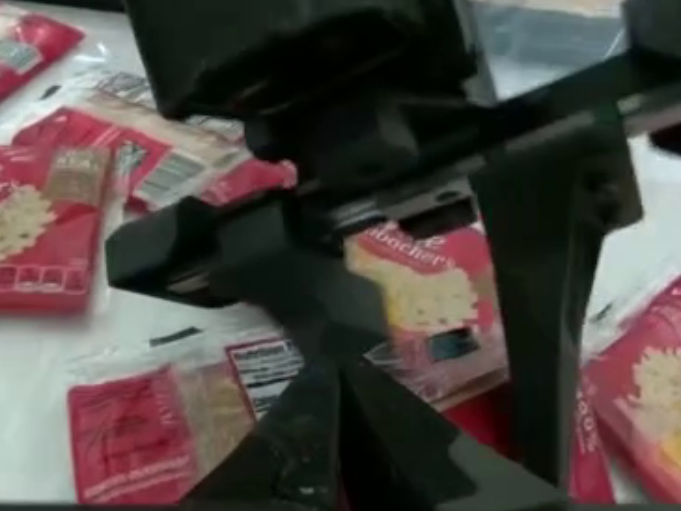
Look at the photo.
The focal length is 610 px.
Give the 3D distance separating point x=4, y=325 and point x=236, y=51.
A. 19.7 centimeters B. 12.2 centimeters
A. 19.7 centimeters
What's the z-distance of point x=254, y=273 from the camera?
A. 14.6 centimeters B. 28.7 centimeters
A. 14.6 centimeters
Which has the larger distance to the camera, point x=152, y=444 or point x=236, y=51?
A. point x=152, y=444 B. point x=236, y=51
A. point x=152, y=444
